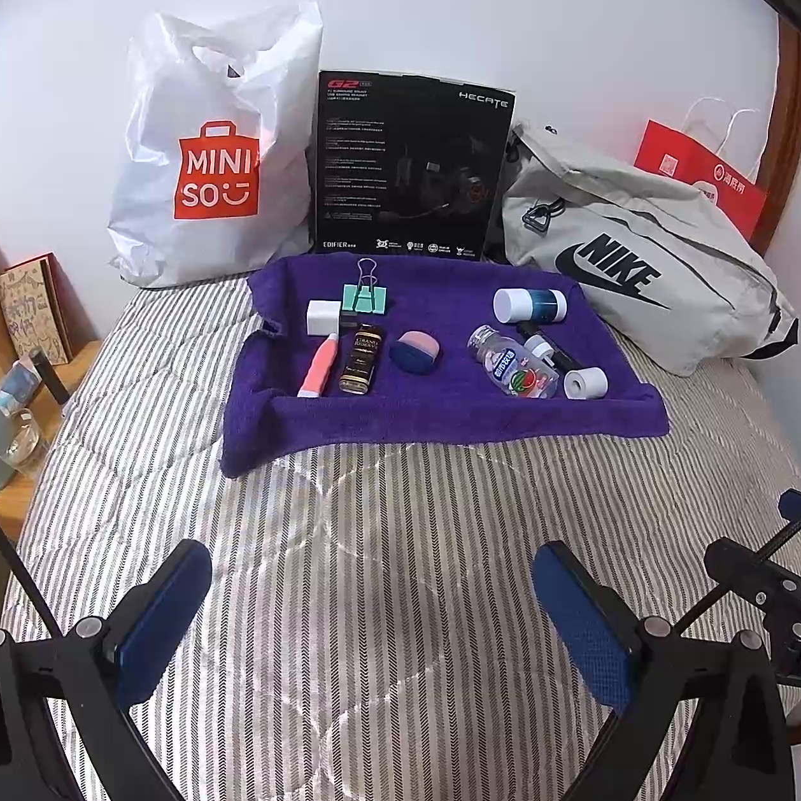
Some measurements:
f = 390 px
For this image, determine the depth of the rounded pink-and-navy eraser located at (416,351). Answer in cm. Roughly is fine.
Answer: The rounded pink-and-navy eraser located at (416,351) sits about 31 cm away.
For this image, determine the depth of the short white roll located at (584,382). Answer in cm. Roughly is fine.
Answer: The short white roll located at (584,382) sits about 30 cm away.
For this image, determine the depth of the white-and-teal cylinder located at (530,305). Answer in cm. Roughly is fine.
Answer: The white-and-teal cylinder located at (530,305) sits about 36 cm away.
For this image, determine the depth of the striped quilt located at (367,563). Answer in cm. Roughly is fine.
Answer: The striped quilt located at (367,563) sits about 23 cm away.
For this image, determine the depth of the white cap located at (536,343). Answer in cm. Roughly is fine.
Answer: The white cap located at (536,343) sits about 33 cm away.
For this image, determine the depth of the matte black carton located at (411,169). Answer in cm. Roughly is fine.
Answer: The matte black carton located at (411,169) sits about 37 cm away.
